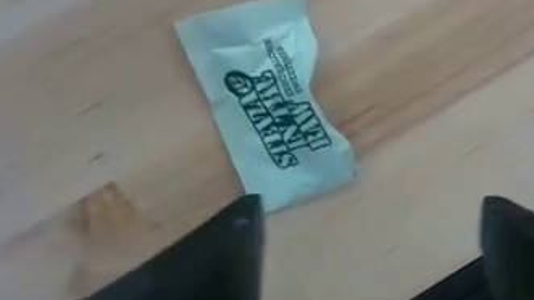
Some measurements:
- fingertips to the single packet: 0.049 m.
